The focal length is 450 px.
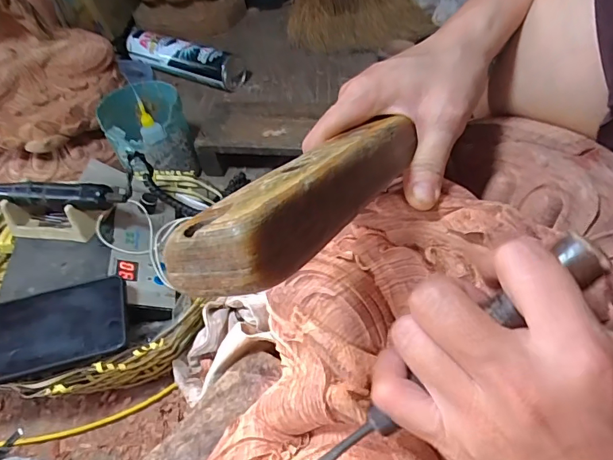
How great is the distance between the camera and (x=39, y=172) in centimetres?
59.5

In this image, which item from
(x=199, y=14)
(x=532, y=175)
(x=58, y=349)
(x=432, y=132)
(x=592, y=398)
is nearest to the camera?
(x=592, y=398)

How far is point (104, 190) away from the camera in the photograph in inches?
17.67

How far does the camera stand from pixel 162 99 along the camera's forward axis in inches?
23.94

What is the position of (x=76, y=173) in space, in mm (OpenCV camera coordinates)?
(-313, -77, 604)

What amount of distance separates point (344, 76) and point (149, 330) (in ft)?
2.038

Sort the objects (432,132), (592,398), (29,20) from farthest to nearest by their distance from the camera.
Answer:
1. (29,20)
2. (432,132)
3. (592,398)

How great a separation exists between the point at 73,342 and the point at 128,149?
0.261 metres

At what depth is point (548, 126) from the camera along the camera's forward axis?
0.275 m

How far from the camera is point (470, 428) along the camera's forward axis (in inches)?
6.21

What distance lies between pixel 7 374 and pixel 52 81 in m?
0.382

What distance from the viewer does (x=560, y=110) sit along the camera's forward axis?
270 millimetres

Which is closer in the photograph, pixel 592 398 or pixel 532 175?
pixel 592 398

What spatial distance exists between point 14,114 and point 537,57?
0.576m

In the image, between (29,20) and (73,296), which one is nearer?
(73,296)

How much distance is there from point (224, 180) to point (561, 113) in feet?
1.521

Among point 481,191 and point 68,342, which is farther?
point 68,342

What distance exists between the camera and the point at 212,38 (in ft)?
2.923

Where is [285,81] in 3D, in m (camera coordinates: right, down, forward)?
(-0.036, -0.257, 0.776)

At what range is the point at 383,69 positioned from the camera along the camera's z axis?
0.241 m

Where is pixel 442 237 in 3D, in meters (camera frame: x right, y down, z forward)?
(0.071, 0.004, 0.234)

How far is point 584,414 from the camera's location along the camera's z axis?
141 mm

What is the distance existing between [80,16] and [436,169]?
77.3 cm
